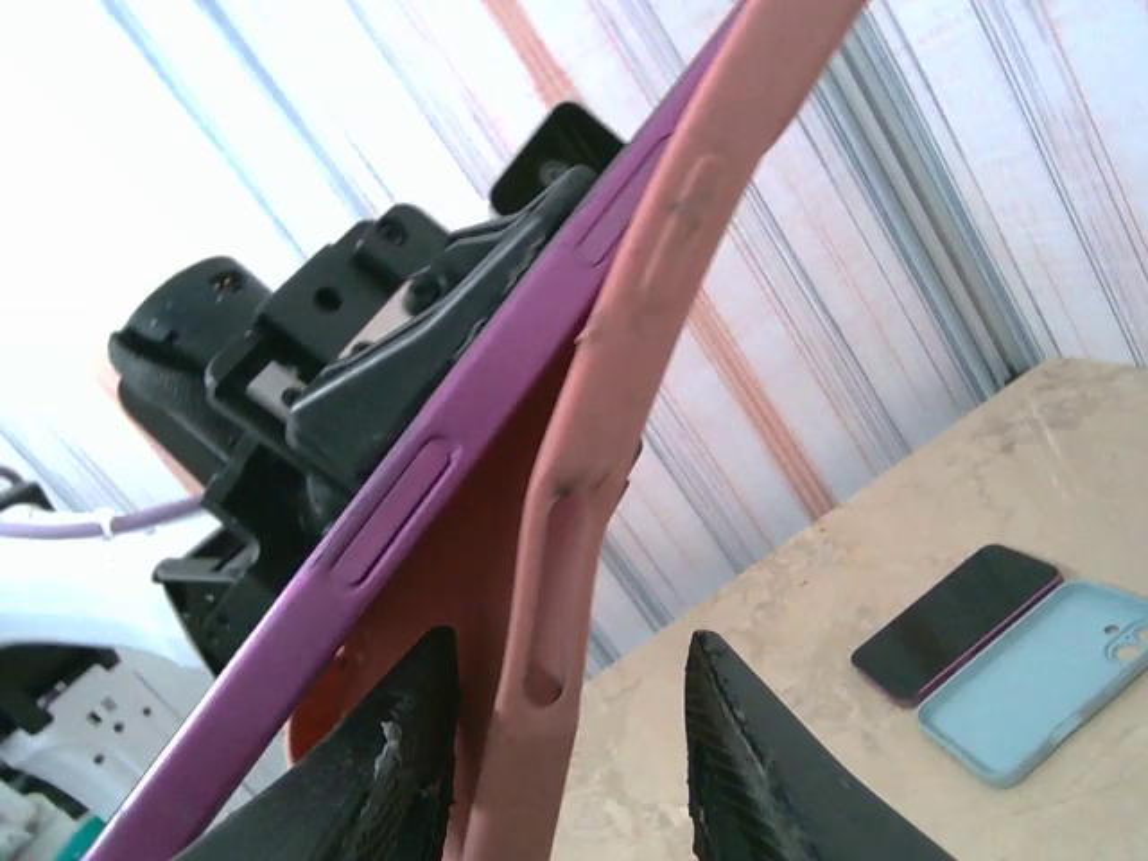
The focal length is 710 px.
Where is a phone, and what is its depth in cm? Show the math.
Position in the image: (991, 591)
Edges: (878, 684), (1028, 557)
Size in the image = √((1028 - 878)² + (684 - 557)²) = 197 px
Real size ≈ 14.5 cm
Depth = focal length × real size / size in the image = 710 × 14.5 / 197 = 52.3 cm
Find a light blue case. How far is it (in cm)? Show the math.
Position in the image: (1050, 671)
Edges: (956, 756), (1134, 595)
Size in the image = √((1134 - 956)² + (756 - 595)²) = 240 px
Real size ≈ 15.3 cm
Depth = focal length × real size / size in the image = 710 × 15.3 / 240 = 45.3 cm
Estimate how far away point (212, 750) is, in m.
0.08
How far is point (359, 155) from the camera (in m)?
0.68
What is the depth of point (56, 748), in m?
0.39
